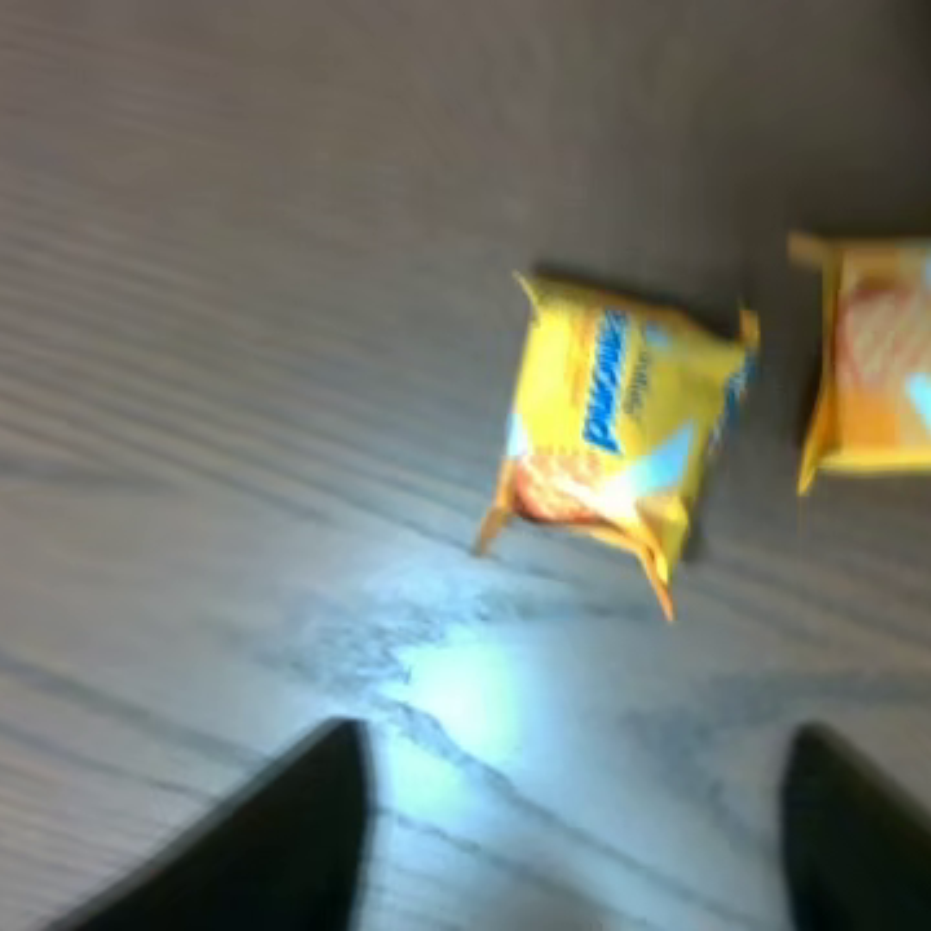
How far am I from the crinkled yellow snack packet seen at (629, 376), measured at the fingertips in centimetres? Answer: Approx. 10.6 cm.
